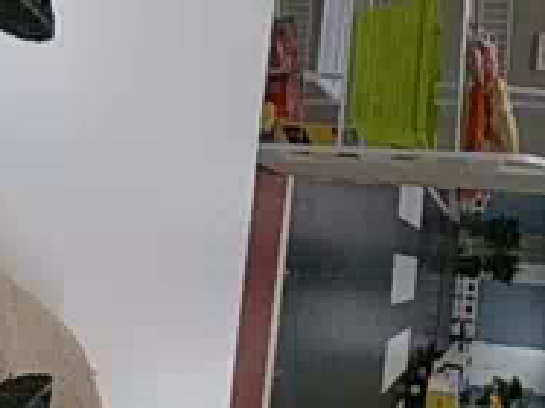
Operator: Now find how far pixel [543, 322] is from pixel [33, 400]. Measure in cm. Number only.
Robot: 1119.7
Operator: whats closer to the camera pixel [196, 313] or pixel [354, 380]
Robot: pixel [196, 313]
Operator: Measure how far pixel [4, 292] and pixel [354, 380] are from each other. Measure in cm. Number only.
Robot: 516.2
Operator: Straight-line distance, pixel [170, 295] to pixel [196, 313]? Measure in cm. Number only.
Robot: 4.8
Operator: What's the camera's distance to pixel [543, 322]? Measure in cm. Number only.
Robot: 1021.6
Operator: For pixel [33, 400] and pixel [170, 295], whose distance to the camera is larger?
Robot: pixel [170, 295]
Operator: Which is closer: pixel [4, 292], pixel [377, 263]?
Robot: pixel [4, 292]
